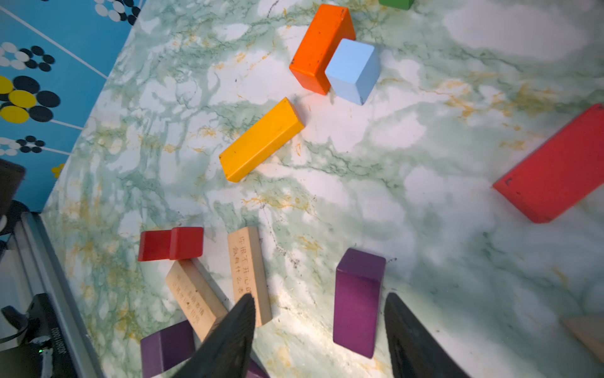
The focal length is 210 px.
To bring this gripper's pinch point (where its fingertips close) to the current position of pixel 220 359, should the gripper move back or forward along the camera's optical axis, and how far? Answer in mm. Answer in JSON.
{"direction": "back", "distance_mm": 24}

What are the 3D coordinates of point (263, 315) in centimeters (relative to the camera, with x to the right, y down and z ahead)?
(-4.1, 9.9, 17.1)

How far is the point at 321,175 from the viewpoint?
184 mm

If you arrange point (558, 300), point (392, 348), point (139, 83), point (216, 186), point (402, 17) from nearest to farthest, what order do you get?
point (392, 348) < point (558, 300) < point (402, 17) < point (216, 186) < point (139, 83)

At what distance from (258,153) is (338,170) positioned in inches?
3.00

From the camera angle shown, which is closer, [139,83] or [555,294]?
[555,294]

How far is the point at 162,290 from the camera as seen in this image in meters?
0.238

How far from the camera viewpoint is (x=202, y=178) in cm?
24.0

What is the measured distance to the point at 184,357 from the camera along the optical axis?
195 mm

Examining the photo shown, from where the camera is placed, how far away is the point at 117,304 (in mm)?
262

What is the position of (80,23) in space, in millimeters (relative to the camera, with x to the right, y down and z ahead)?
(-428, -275, 387)

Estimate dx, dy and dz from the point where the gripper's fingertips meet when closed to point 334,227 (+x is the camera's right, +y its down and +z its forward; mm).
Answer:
(16, -18, 76)

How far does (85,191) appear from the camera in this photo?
343mm

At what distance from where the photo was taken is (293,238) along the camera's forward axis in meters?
0.182

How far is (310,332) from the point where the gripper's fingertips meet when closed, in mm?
88

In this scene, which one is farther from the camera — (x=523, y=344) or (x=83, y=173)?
(x=83, y=173)

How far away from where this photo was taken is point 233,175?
205 mm

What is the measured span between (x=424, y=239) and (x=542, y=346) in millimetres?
75

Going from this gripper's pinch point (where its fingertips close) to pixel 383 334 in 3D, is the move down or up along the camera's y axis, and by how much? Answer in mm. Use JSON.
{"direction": "down", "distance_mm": 45}

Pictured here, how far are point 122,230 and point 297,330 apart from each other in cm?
28.2

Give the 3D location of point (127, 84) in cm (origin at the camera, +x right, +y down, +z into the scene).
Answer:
(-31.6, -15.8, 35.6)

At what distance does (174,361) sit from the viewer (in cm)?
18.7

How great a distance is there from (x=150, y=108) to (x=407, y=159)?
0.364 m

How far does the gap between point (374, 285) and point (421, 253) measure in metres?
0.040

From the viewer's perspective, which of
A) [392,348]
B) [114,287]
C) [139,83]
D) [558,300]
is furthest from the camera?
[139,83]

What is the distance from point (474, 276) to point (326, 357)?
0.115 meters

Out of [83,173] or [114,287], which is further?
[83,173]
